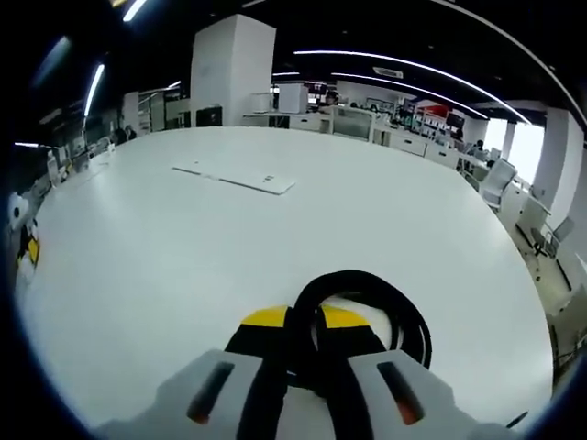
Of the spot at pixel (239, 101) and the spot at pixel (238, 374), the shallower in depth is the spot at pixel (238, 374).
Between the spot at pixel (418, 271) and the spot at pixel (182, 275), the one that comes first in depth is the spot at pixel (182, 275).
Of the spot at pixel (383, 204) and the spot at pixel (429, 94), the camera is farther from the spot at pixel (429, 94).
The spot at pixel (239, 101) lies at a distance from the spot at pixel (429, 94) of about 534 centimeters.
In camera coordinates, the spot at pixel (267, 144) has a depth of 54 centimeters.
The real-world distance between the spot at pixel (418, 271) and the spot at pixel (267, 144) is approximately 52 centimeters.
